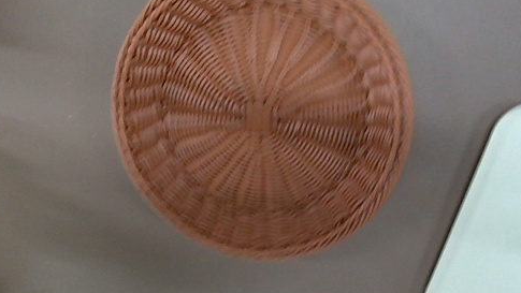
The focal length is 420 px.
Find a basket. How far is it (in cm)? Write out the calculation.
Pixel: (263, 101)
Edge pixels: (113, 107), (411, 107)
Apparent size = 411 - 113 = 298 px
True size ~ 28.7 cm
Depth = focal length * true size / apparent size = 420 * 28.7 / 298 = 40.4 cm
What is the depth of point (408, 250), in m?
0.479
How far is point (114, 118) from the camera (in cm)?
42.2
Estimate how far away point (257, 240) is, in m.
0.461
